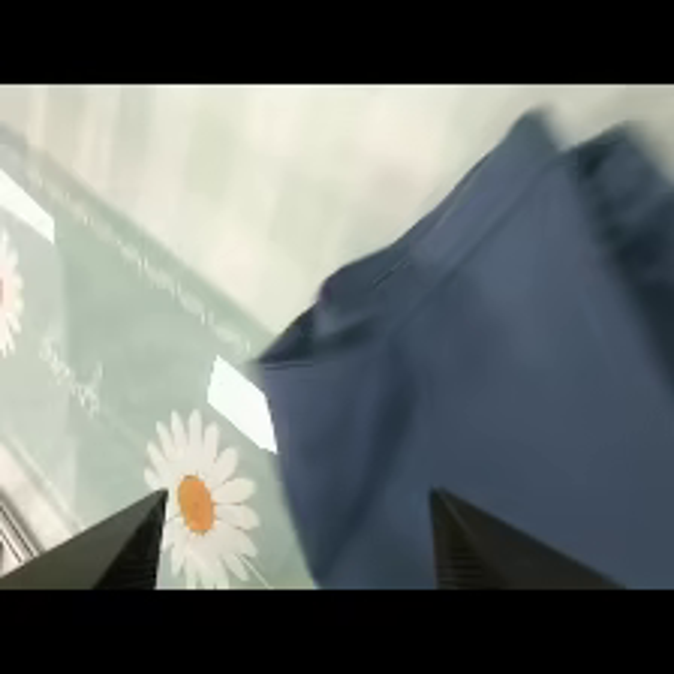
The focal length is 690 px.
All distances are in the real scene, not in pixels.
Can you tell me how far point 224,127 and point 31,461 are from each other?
0.400 meters

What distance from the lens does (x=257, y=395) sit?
383mm

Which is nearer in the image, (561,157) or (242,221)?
(561,157)

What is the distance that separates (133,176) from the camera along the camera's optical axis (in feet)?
1.416

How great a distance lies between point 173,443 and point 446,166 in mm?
263

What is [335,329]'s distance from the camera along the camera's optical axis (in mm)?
330

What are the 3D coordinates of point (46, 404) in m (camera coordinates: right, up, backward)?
(-0.209, -0.026, -0.587)

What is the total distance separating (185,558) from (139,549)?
315 mm

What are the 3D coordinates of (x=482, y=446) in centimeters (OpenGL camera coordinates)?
(8.0, -3.0, -28.9)

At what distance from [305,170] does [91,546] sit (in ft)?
0.741

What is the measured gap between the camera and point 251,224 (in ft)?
1.180

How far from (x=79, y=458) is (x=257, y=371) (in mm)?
248

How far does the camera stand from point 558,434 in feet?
0.862

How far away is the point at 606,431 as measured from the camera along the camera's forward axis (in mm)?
249

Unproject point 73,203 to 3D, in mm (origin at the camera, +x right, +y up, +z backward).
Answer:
(-156, 122, -492)

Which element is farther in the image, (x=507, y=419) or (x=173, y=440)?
(x=173, y=440)

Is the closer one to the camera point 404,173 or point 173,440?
point 404,173

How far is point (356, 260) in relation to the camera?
31.3cm

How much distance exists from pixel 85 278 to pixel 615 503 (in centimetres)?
38.3

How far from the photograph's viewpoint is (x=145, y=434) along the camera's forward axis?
478 mm

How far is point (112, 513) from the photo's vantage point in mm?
536
